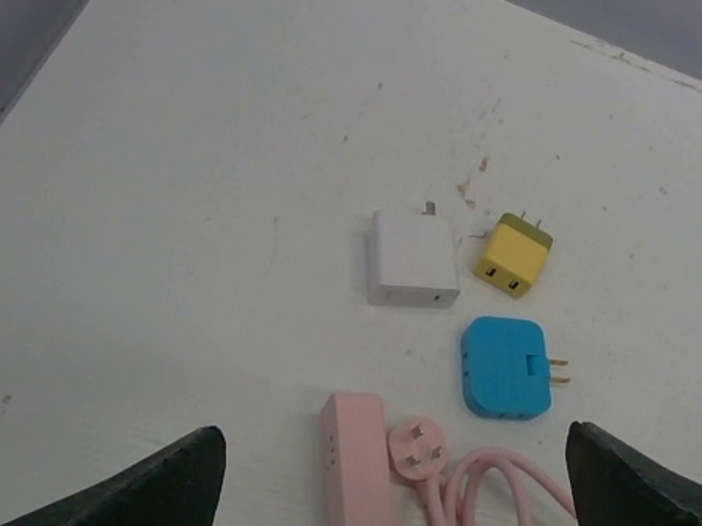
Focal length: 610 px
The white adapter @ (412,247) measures 6 cm across.
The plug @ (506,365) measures 6 cm across.
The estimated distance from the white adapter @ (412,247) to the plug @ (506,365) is 10 cm.
